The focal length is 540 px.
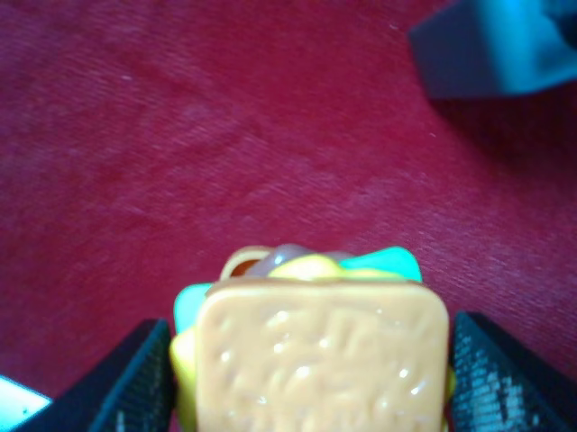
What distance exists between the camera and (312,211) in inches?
10.20

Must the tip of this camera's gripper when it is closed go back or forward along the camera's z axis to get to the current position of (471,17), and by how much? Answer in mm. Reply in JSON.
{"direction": "forward", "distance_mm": 43}

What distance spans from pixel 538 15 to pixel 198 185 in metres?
0.159

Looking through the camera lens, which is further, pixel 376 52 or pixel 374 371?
pixel 376 52

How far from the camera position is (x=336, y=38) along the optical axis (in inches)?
9.59

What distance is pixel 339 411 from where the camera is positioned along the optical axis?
0.336 feet

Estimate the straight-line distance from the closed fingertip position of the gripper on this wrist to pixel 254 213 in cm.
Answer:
14.5

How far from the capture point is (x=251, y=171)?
25.5 centimetres

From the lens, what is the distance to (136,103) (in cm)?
24.9

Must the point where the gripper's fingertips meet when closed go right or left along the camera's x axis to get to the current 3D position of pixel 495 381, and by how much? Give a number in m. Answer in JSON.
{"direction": "right", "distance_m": 0.037}

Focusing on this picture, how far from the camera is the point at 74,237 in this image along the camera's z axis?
0.856 feet

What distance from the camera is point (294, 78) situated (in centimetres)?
24.7

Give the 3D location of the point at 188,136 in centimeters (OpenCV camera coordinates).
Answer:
(-4.5, -3.8, 25.2)

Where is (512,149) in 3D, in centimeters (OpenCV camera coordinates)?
(10.5, -3.2, 25.4)

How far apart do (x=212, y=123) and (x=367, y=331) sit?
0.556ft

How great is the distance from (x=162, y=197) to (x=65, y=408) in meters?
0.171

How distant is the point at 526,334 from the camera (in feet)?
0.364

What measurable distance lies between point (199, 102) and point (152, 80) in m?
0.023

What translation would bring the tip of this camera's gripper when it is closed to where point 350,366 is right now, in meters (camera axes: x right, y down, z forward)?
(0.007, -0.003, -0.017)

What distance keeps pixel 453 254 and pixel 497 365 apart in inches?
6.27

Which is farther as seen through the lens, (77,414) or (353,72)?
(353,72)

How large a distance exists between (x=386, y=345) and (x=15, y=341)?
230 mm

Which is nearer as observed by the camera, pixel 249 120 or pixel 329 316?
pixel 329 316

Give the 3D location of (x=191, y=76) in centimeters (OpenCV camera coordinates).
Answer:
(-4.3, -6.4, 24.7)

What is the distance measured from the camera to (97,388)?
9.9cm
